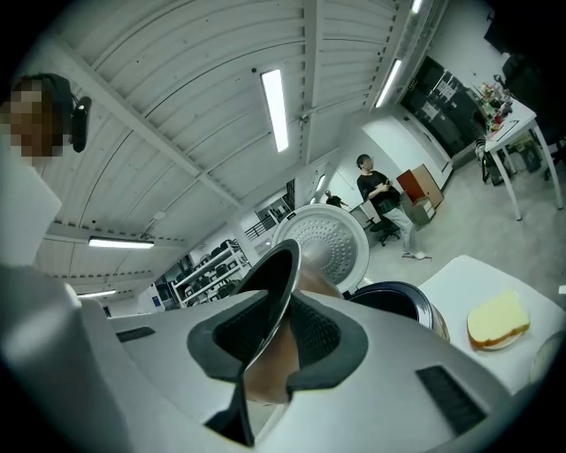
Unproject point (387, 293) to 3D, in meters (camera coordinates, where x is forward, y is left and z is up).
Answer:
(0.218, -0.223, -0.145)

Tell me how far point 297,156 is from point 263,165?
94.5 cm

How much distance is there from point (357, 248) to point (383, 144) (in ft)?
10.698

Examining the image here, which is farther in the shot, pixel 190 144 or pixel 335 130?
pixel 335 130

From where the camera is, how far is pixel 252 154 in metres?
2.202

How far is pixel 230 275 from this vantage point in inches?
108.38

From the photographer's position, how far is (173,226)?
2456 millimetres

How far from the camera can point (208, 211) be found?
2869mm

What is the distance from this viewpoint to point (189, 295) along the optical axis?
8.958 ft

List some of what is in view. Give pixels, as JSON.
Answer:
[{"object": "dark-bodied rice cooker", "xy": [401, 304]}]

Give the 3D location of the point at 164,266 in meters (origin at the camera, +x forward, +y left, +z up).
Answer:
(3.283, 3.638, -1.335)

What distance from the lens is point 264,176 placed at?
304.4 cm

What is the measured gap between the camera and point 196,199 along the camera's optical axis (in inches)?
90.56

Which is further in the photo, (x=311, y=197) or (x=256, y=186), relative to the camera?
(x=311, y=197)

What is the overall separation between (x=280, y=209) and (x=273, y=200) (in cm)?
42.0

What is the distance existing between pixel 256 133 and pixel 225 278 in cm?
290.7

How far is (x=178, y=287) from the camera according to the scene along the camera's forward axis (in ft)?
9.045

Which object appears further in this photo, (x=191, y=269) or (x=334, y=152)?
(x=334, y=152)
